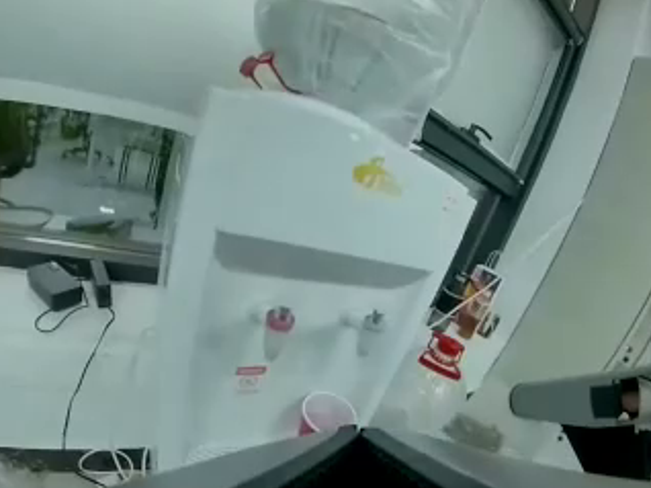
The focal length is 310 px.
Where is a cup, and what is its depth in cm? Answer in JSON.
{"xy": [324, 417], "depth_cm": 37.9}
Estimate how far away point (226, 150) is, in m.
0.185
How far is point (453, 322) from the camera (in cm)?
123.6
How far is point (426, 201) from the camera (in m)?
0.287
